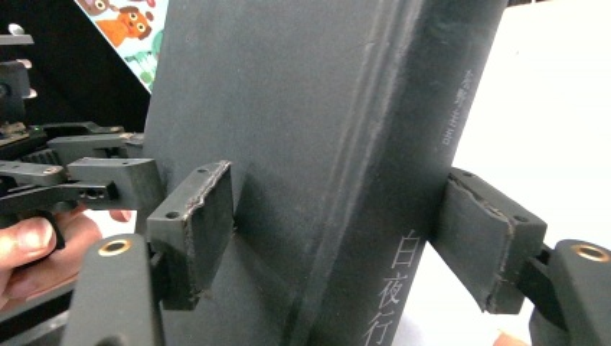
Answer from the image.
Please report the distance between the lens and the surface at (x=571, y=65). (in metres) 0.253 m
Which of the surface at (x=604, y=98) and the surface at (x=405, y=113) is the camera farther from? the surface at (x=604, y=98)
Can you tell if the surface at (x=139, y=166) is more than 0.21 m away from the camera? nope
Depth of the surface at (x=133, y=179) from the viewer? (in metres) 0.140 m
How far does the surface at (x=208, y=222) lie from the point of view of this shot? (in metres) 0.077 m
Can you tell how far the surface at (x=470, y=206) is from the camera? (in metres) 0.075 m
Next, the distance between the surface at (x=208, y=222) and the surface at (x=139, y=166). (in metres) 0.083 m
